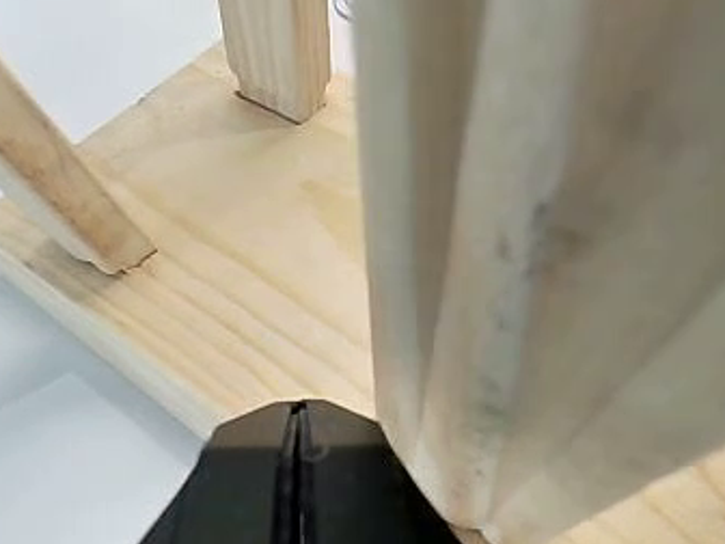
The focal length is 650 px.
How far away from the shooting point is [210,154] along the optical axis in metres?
0.225

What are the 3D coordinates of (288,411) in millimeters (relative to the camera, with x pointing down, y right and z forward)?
(19, -10, 86)

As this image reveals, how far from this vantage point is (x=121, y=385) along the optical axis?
0.203 meters

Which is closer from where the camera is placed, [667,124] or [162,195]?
[667,124]

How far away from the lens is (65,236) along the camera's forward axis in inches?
7.14

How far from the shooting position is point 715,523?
138 mm

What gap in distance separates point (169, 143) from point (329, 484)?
0.608 feet

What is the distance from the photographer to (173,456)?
18.5 centimetres

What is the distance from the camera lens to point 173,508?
0.218 feet

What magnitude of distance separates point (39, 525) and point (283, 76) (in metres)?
0.160

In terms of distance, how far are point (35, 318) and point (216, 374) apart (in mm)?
98

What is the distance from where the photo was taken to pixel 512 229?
67 millimetres

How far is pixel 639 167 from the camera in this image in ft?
0.191

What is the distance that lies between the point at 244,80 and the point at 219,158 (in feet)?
0.110

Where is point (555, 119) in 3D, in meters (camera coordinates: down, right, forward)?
(-0.013, 0.016, 0.061)

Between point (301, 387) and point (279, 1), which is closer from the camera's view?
point (301, 387)

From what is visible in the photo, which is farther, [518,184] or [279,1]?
[279,1]

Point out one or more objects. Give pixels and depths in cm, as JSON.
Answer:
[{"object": "board", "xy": [234, 296], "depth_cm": 18.4}, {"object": "leg", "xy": [579, 175], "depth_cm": 6.1}]
